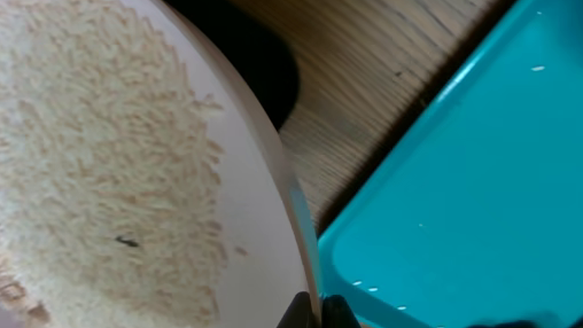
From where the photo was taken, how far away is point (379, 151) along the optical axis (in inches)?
8.60

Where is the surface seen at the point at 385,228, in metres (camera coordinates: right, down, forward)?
(0.061, 0.042, 0.239)

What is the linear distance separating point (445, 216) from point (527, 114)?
76 millimetres

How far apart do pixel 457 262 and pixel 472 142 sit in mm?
89

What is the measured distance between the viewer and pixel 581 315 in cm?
25.6

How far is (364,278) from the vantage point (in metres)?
0.259

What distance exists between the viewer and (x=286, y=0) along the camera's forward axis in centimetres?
18.8

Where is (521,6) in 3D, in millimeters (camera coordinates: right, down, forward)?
(105, -72, 164)

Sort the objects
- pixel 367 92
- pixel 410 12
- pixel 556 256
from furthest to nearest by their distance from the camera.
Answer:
pixel 556 256 → pixel 367 92 → pixel 410 12

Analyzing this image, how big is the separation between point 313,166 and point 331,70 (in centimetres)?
5.9

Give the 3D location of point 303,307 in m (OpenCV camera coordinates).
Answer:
(0.003, 0.032, 0.081)

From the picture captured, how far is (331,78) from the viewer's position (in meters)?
0.203

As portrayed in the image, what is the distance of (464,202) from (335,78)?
0.364 ft

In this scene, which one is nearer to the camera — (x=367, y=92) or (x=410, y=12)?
(x=410, y=12)

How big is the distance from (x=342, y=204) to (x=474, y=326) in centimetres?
15.1

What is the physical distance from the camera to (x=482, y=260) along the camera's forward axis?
242 mm

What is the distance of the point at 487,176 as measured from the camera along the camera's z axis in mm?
214

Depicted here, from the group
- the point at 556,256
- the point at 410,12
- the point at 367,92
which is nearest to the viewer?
the point at 410,12

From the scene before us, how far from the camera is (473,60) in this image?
0.176m

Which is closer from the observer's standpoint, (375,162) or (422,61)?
(422,61)

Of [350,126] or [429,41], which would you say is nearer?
[429,41]

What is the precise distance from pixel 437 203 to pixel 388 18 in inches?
4.48

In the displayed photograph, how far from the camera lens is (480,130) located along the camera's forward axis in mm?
202
